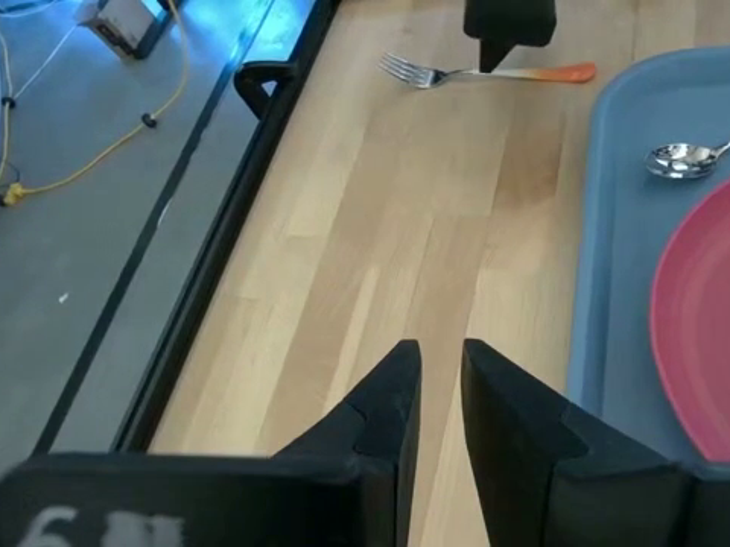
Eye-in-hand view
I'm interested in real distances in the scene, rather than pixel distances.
The Euclidean distance from point (362,240) to point (187,126) measures 212.8 cm.
The estimated depth of point (727,458) from the camera is 25.3 cm.
The straight-line distance between point (52,158) and point (260,360) is 274.4 cm.
From the camera's viewpoint, the closer of point (654,64) and point (52,158) is point (654,64).
